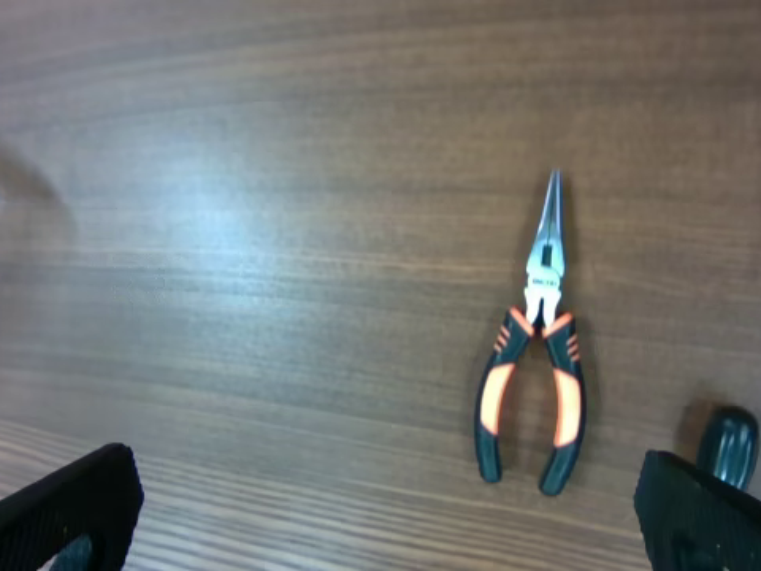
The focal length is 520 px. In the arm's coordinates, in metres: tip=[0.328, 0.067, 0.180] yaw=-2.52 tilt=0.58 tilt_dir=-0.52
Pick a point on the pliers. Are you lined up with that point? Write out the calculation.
Pliers: pixel (544, 267)
Going straight down, the gripper lands at: (478, 383)
Error right in the image ≈ 0.034 m
Error up in the image ≈ 0.061 m
Image right, in the arm's axes = (cos(yaw), sin(yaw)) = (cos(-2.52), sin(-2.52)) = (-0.813, -0.582)
Image up, in the arm's axes = (-sin(yaw), cos(yaw)) = (0.582, -0.813)
Move = error right × image right + error up × image up = 0.034 × (-0.813, -0.582) + 0.061 × (0.582, -0.813) = (0.008, -0.069) m
Target = tip + move = (0.328, 0.067) + (0.008, -0.069) = (0.336, -0.002) m
Length of the move = √(0.008² + (-0.069)²) = 0.069 m
Lined up (within 0.02 m)? 0.069 ≥ 0.02, so no
